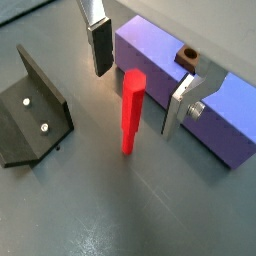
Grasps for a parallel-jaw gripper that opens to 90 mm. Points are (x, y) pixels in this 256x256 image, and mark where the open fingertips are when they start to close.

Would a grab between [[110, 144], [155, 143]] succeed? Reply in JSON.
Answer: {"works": false, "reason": "misses"}

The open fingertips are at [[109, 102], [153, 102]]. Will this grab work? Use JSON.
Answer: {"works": true}

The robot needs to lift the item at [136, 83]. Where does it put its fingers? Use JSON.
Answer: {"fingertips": [[112, 104], [151, 110]]}

